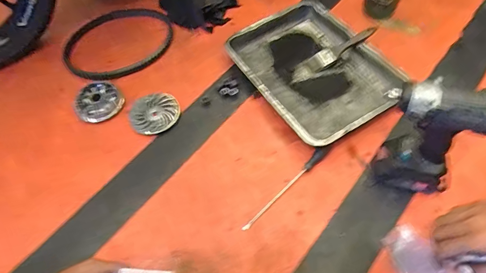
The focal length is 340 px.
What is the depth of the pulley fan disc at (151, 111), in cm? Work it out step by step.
Edge pixels: (128, 113), (180, 113)
Physical size across the line of sight ~ 12.2 cm
Size in the image = 180 - 128 = 52 px
Distance from the camera = focal length * physical size / size in the image = 340 * 12.2 / 52 = 79.8 cm
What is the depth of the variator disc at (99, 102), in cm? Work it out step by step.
Edge pixels: (74, 102), (125, 102)
Physical size across the line of sight ~ 12.5 cm
Size in the image = 125 - 74 = 51 px
Distance from the camera = focal length * physical size / size in the image = 340 * 12.5 / 51 = 83.3 cm
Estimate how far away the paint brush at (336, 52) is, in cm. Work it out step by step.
Edge pixels: (291, 81), (378, 27)
Physical size across the line of sight ~ 24.9 cm
Size in the image = sqrt((378 - 291)**2 + (81 - 27)**2) = 102 px
Distance from the camera = focal length * physical size / size in the image = 340 * 24.9 / 102 = 83.0 cm
